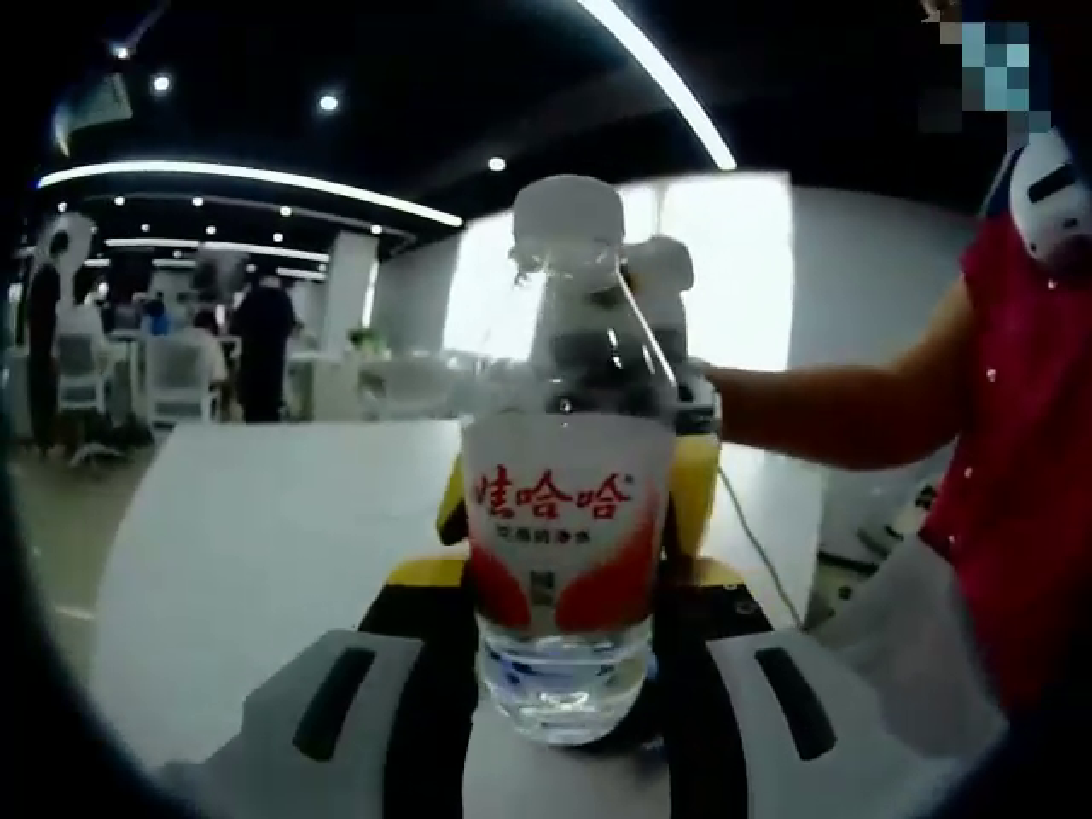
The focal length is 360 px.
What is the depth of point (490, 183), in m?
3.96
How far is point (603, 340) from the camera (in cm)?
8.2
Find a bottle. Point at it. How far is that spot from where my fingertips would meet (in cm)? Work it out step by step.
Where the fingertips would meet: at (553, 539), depth ≈ 12.4 cm
Bottle: at (567, 430), depth ≈ 7.4 cm
Forward = object depth - fingertip depth = 7.4 - 12.4 = -5.0 cm
Right of the fingertips ≈ 0.4 cm
Down from the fingertips ≈ -4.4 cm
Total distance = √(forward² + right² + down²) = √((-5.0)² + 0.4² + (-4.4)²) = 6.7 cm
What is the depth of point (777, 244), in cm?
209.8
